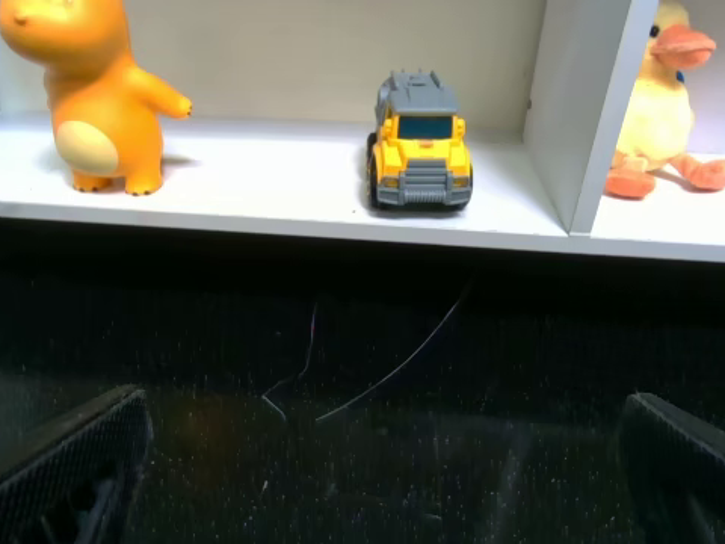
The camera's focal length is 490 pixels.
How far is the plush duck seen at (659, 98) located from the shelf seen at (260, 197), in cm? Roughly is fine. Measured in 3D, the distance from the plush duck seen at (659, 98) to the shelf seen at (260, 197) is 27 centimetres.
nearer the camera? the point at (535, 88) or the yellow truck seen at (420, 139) Looking at the point at (535, 88) and the yellow truck seen at (420, 139), what sits nearer the lens is the yellow truck seen at (420, 139).
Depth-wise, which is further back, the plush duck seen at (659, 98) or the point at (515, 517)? Of the plush duck seen at (659, 98) and the point at (515, 517), the one with the larger depth is the plush duck seen at (659, 98).
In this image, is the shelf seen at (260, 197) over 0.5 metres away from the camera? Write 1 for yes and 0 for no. 0
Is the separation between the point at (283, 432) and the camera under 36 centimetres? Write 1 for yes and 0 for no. 1
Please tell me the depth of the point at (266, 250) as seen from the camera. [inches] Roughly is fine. The point at (266, 250) sits 18 inches from the camera.
